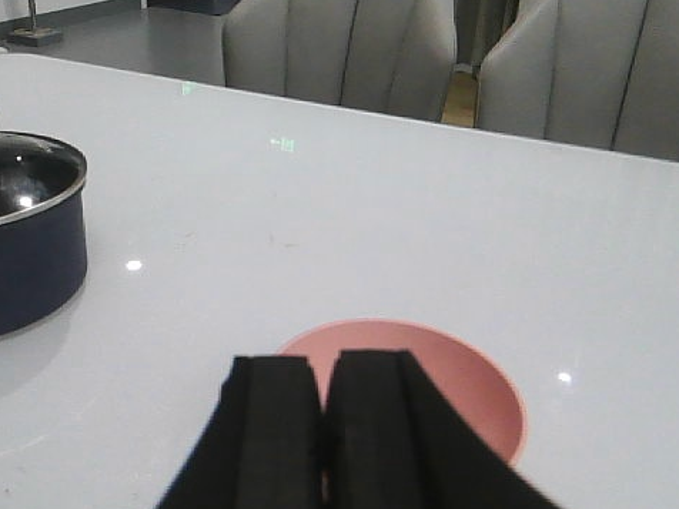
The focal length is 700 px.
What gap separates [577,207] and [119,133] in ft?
1.717

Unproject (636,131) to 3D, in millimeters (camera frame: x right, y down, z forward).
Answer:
(516, -214, 1245)

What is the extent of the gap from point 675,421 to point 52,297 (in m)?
0.419

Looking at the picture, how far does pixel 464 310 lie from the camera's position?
1.788ft

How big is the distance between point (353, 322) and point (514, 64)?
3.043 ft

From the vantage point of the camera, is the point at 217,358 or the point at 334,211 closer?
the point at 217,358

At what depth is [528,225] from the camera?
68.1cm

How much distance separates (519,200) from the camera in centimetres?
72.9

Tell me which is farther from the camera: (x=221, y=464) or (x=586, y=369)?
(x=586, y=369)

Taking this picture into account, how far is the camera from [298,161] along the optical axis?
785 millimetres

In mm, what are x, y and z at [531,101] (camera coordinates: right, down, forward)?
(338, -270, 1249)

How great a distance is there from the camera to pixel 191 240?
0.610 meters

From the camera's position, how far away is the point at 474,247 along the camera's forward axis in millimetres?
636

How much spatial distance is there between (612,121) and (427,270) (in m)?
0.827

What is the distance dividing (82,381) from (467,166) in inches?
19.95

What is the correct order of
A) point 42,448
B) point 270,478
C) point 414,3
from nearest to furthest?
point 270,478
point 42,448
point 414,3

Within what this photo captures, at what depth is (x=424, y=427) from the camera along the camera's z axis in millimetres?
92

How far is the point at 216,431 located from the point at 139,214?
58.3 centimetres

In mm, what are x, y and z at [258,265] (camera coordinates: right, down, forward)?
(-67, 9, 580)

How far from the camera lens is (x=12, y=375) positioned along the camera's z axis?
1.451 feet

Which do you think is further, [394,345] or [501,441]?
[394,345]

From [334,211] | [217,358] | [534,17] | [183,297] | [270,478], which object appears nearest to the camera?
[270,478]

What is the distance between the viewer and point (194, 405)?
1.420 feet
